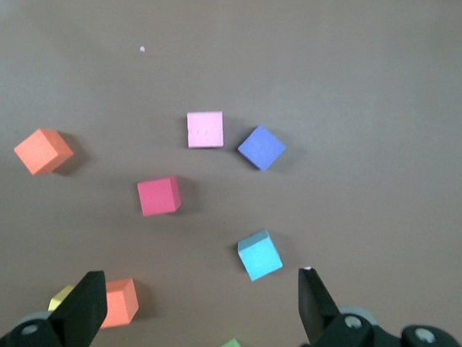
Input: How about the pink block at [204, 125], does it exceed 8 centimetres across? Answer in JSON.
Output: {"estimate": false}
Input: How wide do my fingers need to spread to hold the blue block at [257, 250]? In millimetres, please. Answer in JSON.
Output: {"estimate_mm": 62}
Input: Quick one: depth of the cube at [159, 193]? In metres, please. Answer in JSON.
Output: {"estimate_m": 0.574}
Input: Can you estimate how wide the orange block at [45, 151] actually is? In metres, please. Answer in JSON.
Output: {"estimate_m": 0.081}
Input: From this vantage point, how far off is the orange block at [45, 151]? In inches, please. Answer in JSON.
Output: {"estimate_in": 23.1}
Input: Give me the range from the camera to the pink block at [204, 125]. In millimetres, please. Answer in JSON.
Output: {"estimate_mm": 572}
